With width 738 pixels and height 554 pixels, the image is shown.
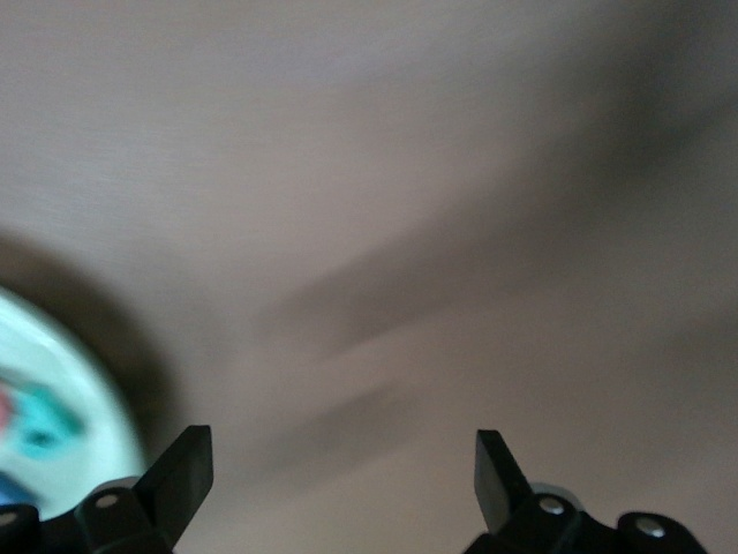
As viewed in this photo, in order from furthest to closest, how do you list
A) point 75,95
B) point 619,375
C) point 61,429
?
1. point 619,375
2. point 61,429
3. point 75,95

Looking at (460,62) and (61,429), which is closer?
(460,62)

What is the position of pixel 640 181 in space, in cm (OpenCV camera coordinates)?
(12.2, -4.6, 20.2)

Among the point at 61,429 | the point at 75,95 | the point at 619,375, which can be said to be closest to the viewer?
the point at 75,95

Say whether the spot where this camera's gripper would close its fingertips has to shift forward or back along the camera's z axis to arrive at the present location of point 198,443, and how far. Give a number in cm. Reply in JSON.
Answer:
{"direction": "back", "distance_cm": 2.6}

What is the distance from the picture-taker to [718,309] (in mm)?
226

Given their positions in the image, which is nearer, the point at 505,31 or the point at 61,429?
the point at 505,31

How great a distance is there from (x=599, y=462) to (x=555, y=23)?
225 millimetres

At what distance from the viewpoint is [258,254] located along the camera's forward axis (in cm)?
19.9

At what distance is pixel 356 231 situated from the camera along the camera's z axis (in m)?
0.199

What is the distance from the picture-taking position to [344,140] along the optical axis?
18.7 centimetres

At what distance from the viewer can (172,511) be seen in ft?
0.397

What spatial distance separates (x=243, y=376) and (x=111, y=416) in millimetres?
57

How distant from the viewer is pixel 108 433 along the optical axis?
8.20 inches

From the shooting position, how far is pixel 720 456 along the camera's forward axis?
0.256 metres

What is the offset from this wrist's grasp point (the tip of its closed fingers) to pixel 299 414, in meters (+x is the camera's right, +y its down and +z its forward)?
(-0.027, 0.005, 0.062)

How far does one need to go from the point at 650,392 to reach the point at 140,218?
0.880 ft

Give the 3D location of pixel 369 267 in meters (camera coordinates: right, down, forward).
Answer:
(-0.001, -0.007, 0.205)

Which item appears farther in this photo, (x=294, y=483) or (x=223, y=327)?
(x=294, y=483)

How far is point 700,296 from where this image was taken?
22.3 centimetres

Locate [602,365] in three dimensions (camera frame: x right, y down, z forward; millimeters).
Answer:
(119, 43, 231)

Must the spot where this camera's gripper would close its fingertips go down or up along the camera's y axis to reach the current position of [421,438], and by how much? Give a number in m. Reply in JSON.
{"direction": "down", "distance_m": 0.020}

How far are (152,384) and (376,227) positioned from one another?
0.431 ft

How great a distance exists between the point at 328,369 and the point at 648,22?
0.205m

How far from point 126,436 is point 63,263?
0.080 metres

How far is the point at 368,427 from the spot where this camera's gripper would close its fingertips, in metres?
0.069

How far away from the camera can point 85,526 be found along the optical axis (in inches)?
3.74
